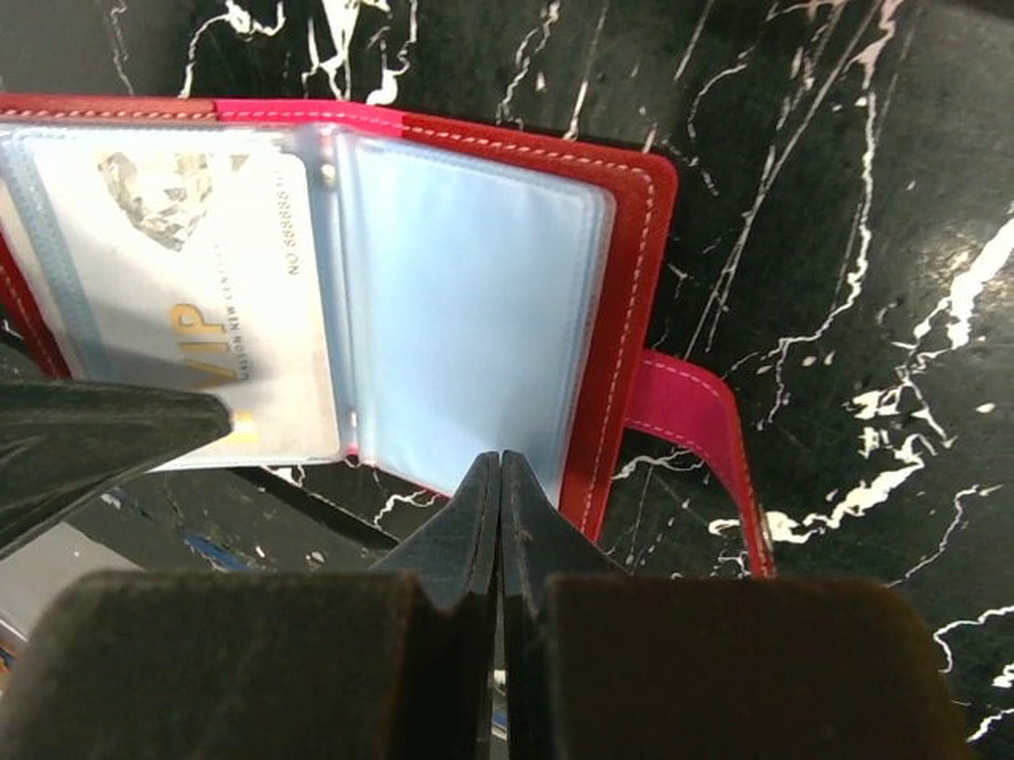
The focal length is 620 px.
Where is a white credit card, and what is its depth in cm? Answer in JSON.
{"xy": [163, 246], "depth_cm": 13.8}
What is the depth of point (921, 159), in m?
0.10
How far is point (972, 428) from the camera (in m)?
0.12
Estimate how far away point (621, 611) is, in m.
0.03
